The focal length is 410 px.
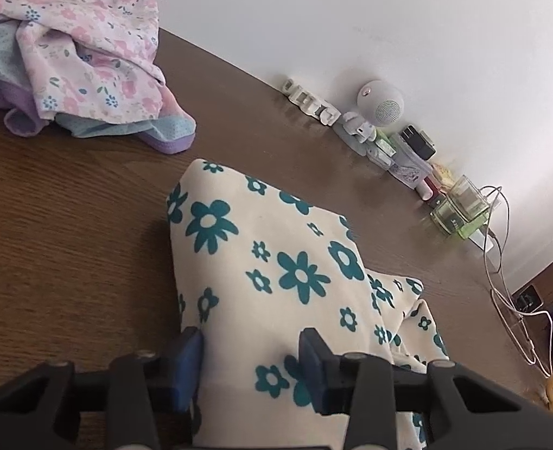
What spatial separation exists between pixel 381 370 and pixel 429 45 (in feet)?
2.429

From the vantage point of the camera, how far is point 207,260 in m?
0.170

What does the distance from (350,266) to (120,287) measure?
121 millimetres

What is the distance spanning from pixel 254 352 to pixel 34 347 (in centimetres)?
8.9

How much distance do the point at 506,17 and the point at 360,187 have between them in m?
0.529

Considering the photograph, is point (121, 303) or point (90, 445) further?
point (121, 303)

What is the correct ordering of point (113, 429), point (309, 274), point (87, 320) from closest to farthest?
point (113, 429) < point (87, 320) < point (309, 274)

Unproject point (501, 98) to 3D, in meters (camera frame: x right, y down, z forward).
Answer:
(0.536, -0.302, 0.817)

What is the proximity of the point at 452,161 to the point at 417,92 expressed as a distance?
25.8cm

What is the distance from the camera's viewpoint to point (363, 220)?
0.483 meters

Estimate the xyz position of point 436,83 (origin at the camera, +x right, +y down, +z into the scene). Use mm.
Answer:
(326, -289, 742)

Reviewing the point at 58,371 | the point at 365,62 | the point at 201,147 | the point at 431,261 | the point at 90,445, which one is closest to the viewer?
the point at 58,371

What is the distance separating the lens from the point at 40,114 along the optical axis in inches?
7.41

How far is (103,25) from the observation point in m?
0.271

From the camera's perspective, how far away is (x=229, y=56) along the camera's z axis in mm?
592

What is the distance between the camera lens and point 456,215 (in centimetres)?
76.9

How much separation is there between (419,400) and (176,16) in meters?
0.577

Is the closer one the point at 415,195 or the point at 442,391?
the point at 442,391

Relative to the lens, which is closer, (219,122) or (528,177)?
(219,122)

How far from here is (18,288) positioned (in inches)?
5.75

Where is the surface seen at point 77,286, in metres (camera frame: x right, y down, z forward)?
(-0.092, 0.028, 0.169)

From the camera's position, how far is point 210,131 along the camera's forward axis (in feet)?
1.228

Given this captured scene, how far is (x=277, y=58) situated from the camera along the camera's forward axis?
62.1 centimetres
